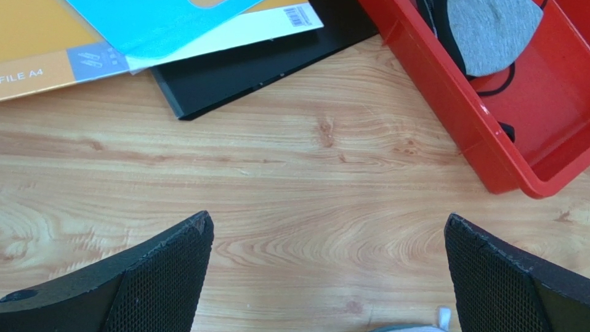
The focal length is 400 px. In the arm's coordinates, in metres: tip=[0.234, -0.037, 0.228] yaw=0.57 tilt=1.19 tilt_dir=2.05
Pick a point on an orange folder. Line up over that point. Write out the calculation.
Orange folder: at (13, 27)
Where the gripper would land: (273, 264)
Error right in the picture: about -0.229 m
Error up in the picture: about 0.184 m
Picture right, in the arm's axes = (cos(yaw), sin(yaw)) = (cos(0.57), sin(0.57)) = (0.842, 0.540)
Picture up, in the arm's axes = (-sin(yaw), cos(yaw)) = (-0.540, 0.842)
Move = error right * picture right + error up * picture up = -0.229 * (0.842, 0.540) + 0.184 * (-0.540, 0.842) = (-0.292, 0.031) m
New position = tip + move = (0.234, -0.037) + (-0.292, 0.031) = (-0.058, -0.006) m
Distance to move = sqrt((-0.292)^2 + 0.031^2) = 0.294 m
Already lined up (within 0.02 m)? 0.294 >= 0.02, so no
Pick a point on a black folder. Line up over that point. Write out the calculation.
Black folder: at (245, 69)
Where the gripper would land: (273, 264)
Error right in the picture: about -0.039 m
Error up in the picture: about 0.184 m
Picture right, in the arm's axes = (cos(yaw), sin(yaw)) = (cos(0.57), sin(0.57)) = (0.842, 0.540)
Picture up, in the arm's axes = (-sin(yaw), cos(yaw)) = (-0.540, 0.842)
Move = error right * picture right + error up * picture up = -0.039 * (0.842, 0.540) + 0.184 * (-0.540, 0.842) = (-0.132, 0.134) m
New position = tip + move = (0.234, -0.037) + (-0.132, 0.134) = (0.102, 0.097) m
Distance to move = sqrt((-0.132)^2 + 0.134^2) = 0.188 m
Already lined up (within 0.02 m)? 0.188 >= 0.02, so no
